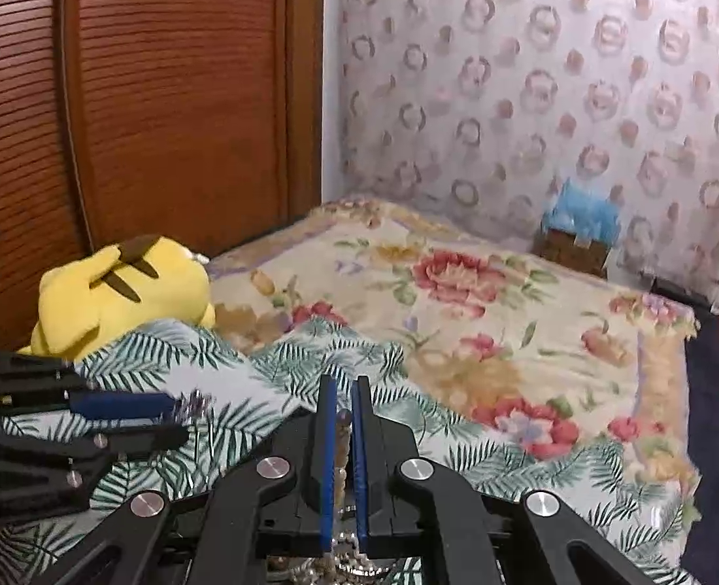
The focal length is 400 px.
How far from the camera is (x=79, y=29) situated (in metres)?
0.567

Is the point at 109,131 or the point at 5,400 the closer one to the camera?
the point at 5,400

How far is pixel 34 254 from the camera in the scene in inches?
27.72

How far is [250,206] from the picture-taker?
126.4 cm

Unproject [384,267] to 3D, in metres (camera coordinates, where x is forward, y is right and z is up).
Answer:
(1.176, 0.074, 0.073)

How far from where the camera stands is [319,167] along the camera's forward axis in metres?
2.319

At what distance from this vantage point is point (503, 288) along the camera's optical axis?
3.612 feet

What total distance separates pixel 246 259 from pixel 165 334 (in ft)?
2.121

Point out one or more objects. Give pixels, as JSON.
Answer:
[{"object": "bead strand", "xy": [342, 457]}]

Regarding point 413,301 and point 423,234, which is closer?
point 413,301

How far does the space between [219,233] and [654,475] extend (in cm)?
128.8

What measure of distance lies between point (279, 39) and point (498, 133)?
46.02 inches

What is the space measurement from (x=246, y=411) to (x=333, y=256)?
0.841 m

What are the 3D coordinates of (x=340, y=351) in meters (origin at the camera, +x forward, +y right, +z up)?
(0.759, -0.036, -0.112)

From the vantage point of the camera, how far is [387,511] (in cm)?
7.2

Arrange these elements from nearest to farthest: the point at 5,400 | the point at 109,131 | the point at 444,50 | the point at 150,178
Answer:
the point at 5,400, the point at 109,131, the point at 150,178, the point at 444,50

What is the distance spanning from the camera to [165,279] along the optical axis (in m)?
0.704

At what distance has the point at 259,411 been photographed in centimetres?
35.7
